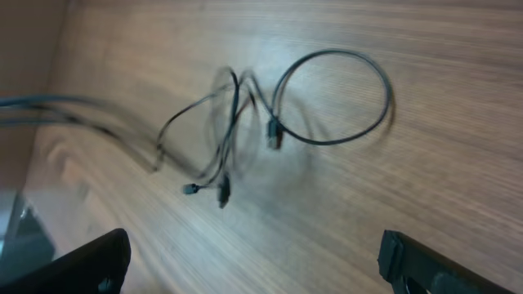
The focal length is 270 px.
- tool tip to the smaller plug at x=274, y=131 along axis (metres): 0.200
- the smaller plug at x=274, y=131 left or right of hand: right
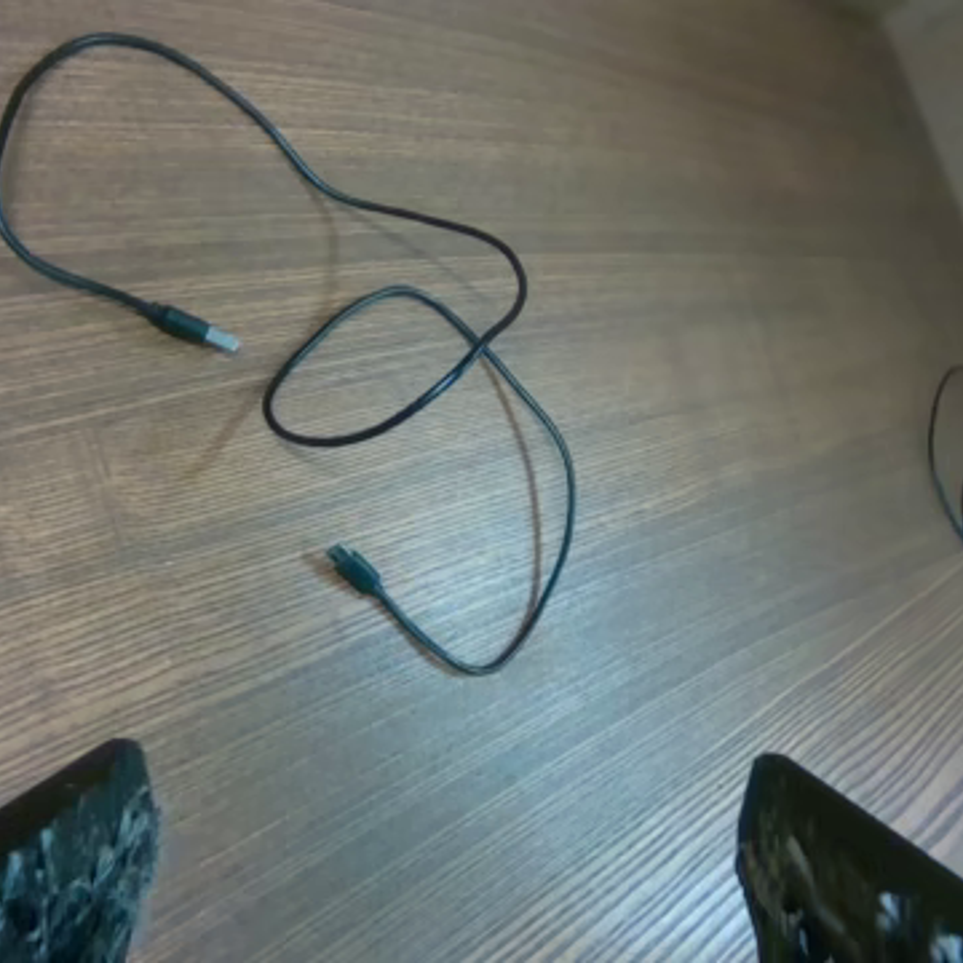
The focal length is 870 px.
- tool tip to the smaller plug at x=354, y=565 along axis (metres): 0.215
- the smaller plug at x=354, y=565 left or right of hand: left
